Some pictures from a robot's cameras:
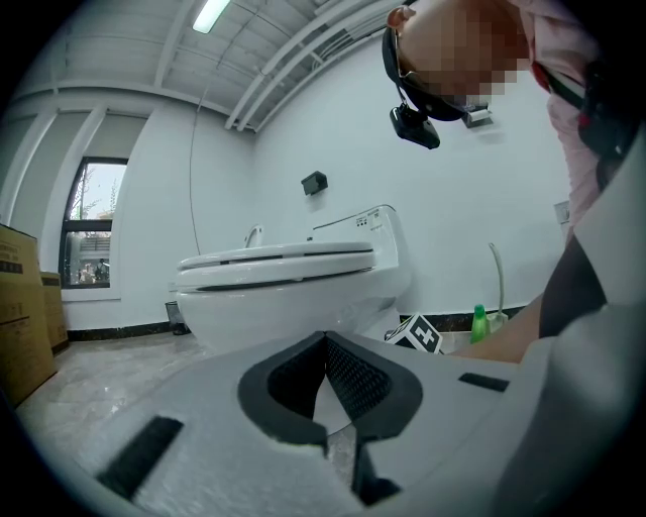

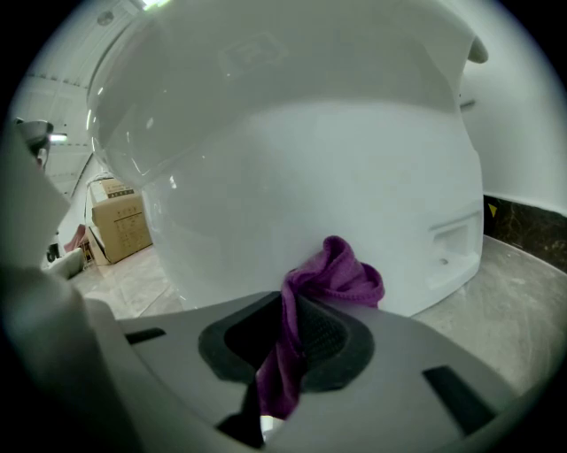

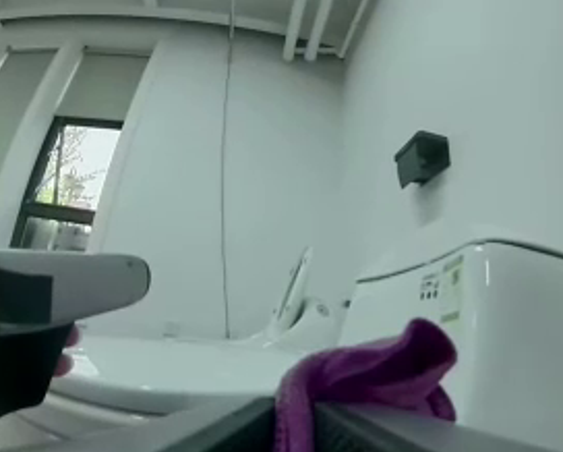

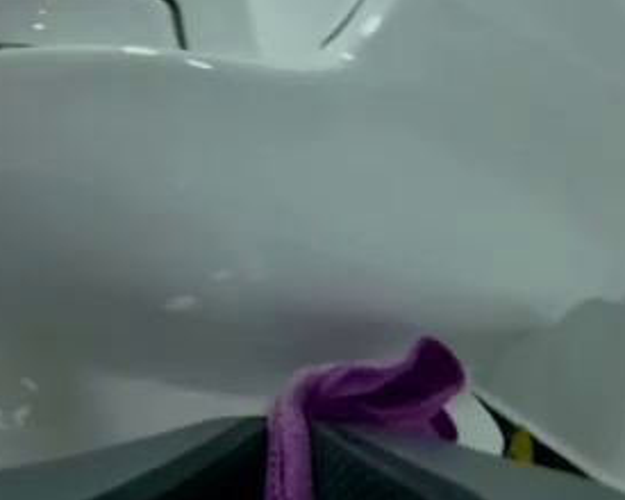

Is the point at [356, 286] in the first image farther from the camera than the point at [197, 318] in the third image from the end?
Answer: Yes.
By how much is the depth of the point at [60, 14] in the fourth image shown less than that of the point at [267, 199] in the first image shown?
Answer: 149.8 cm.
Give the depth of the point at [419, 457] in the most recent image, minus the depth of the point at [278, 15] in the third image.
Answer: -226.3 cm.
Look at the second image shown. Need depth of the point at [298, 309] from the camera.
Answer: 9.4 cm.
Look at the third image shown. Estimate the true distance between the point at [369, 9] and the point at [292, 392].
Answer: 246.1 cm.
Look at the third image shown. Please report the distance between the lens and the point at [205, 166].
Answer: 203.0 cm.
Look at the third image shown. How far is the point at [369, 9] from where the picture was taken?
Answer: 189.6 cm.
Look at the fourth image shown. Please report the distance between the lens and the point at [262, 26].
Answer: 165.3 cm.
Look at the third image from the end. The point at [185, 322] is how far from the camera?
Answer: 4.7 cm.
